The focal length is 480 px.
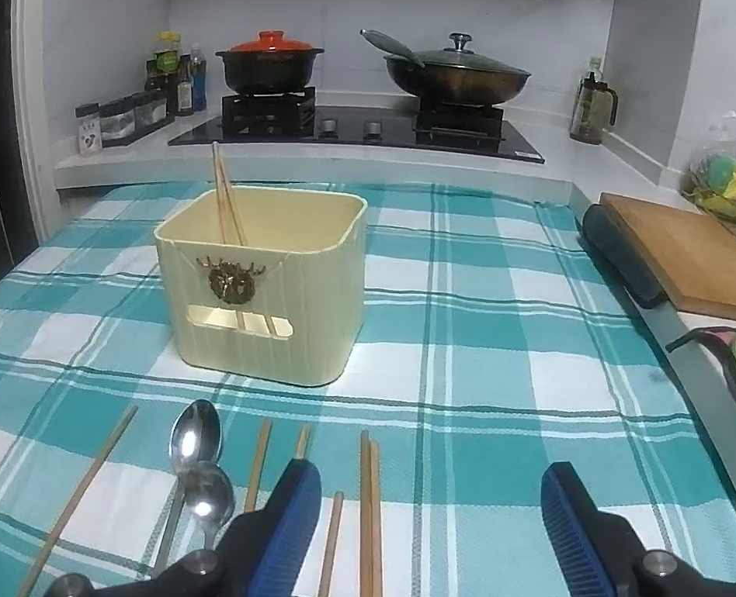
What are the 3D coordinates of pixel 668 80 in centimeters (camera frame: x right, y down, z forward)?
(59.7, -47.4, 76.9)

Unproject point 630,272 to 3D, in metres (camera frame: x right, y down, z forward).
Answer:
(0.307, -0.036, 0.501)

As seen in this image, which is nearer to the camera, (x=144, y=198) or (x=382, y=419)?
(x=382, y=419)

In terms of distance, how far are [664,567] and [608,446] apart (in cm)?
30.7

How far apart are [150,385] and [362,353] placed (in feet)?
0.637

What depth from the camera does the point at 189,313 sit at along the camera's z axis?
0.379 meters

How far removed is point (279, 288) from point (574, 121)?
1080mm

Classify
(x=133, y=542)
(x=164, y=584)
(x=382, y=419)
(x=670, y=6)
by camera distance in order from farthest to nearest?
(x=670, y=6), (x=382, y=419), (x=133, y=542), (x=164, y=584)

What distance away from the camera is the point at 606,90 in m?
1.014

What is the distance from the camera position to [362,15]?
44.79 inches

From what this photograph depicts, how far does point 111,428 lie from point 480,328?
353 mm

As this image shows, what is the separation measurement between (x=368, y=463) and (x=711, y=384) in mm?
294

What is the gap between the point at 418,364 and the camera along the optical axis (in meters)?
0.417

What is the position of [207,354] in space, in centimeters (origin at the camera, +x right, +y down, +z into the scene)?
(-14.0, 4.6, 39.6)

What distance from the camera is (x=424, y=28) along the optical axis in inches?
44.87

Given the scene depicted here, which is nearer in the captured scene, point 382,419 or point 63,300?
point 382,419

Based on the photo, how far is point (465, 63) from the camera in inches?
33.75

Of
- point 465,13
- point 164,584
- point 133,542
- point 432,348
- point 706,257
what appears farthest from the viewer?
point 465,13

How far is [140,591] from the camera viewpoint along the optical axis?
6.9cm

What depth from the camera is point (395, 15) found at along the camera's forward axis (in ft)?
3.704

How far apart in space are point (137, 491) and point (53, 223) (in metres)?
0.812

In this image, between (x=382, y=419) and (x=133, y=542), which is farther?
(x=382, y=419)

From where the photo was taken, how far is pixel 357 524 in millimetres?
279
